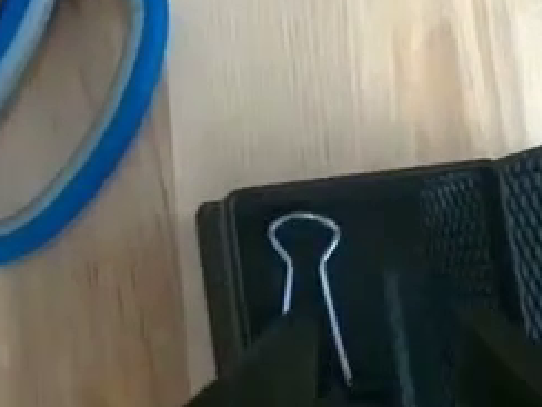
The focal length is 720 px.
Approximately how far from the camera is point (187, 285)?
0.531ft

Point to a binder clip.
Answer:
(312, 292)

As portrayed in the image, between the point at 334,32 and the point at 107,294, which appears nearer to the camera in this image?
the point at 107,294

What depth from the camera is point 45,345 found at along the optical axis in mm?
152

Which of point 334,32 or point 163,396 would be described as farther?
point 334,32

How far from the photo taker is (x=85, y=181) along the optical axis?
0.141m

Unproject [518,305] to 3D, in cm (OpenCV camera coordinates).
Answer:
(5.9, 2.4, 16.7)

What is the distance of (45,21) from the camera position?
14.6 centimetres

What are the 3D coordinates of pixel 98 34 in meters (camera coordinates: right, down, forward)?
(-0.035, -0.035, 0.153)

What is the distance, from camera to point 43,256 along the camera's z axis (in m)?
0.153

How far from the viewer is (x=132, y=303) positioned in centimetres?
15.8

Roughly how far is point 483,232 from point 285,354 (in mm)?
95

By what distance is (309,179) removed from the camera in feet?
0.573

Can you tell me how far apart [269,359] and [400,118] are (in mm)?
110

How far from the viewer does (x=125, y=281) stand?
157 millimetres
